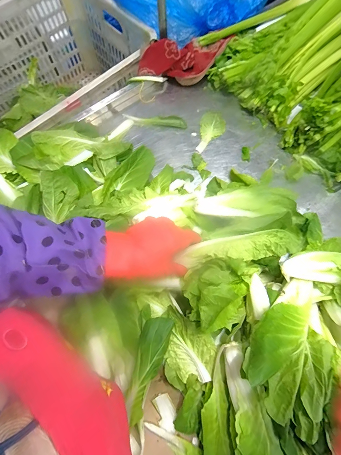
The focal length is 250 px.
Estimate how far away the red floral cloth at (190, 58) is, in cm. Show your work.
Edge pixels: (138, 74), (231, 36)
Physical size ≈ 24.9 cm
Apparent size = √((231 − 138)² + (74 − 36)²) = 100 px
Depth = focal length × physical size ÷ apparent size = 250 × 24.9 ÷ 100 = 62.2 cm
